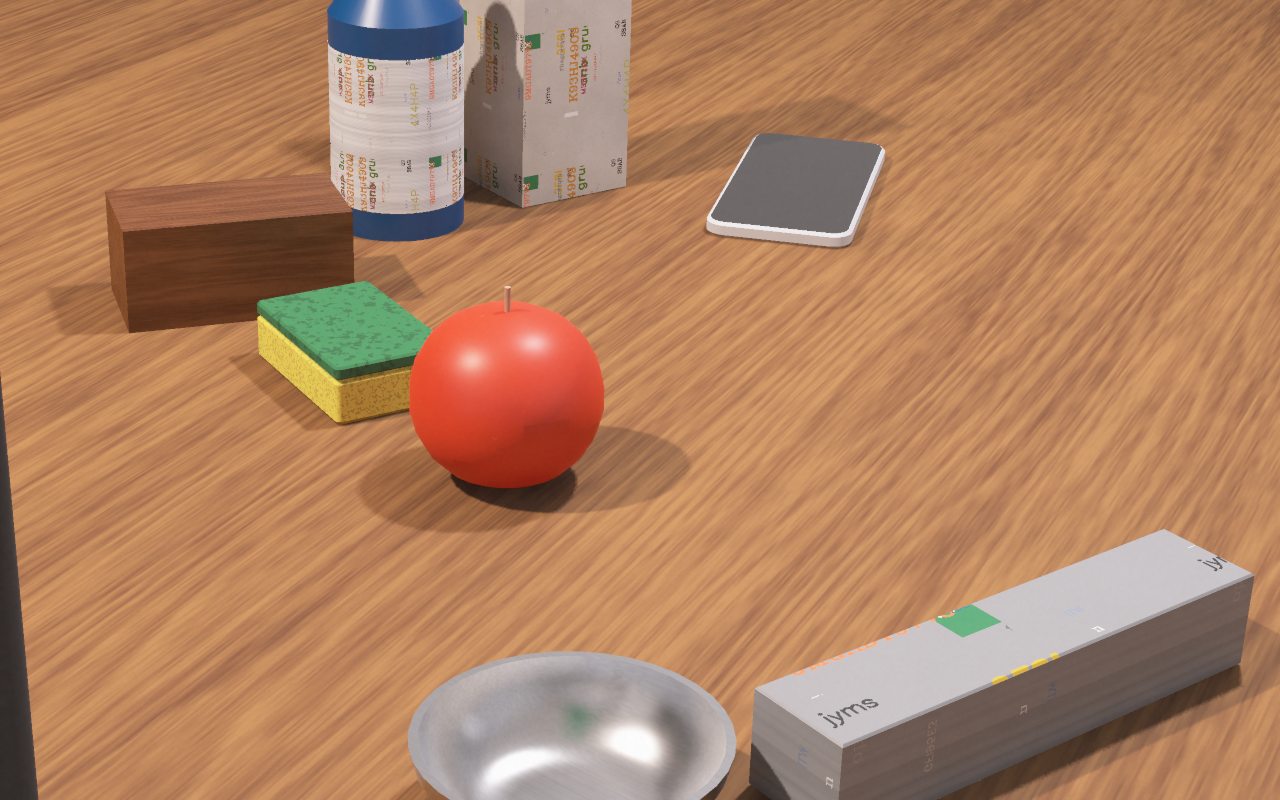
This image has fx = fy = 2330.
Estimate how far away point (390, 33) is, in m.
1.138
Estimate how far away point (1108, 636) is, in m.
0.770
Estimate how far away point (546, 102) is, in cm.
121.8
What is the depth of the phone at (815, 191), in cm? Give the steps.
Real size ≈ 7.7 cm
Edges: (727, 182), (868, 197)
Size in the image = sqrt((868 - 727)^2 + (197 - 182)^2) = 142 px
Distance from the camera = focal length * real size / size in the image = 2330 * 7.7 / 142 = 126.3 cm
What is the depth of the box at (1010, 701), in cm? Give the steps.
Real size ≈ 5.4 cm
Edges: (972, 603), (1032, 756)
Size in the image = sqrt((1032 - 972)^2 + (756 - 603)^2) = 164 px
Distance from the camera = focal length * real size / size in the image = 2330 * 5.4 / 164 = 76.7 cm
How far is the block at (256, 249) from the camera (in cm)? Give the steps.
Real size ≈ 11.2 cm
Edges: (110, 262), (353, 242)
Size in the image = sqrt((353 - 110)^2 + (262 - 242)^2) = 244 px
Distance from the camera = focal length * real size / size in the image = 2330 * 11.2 / 244 = 107.0 cm
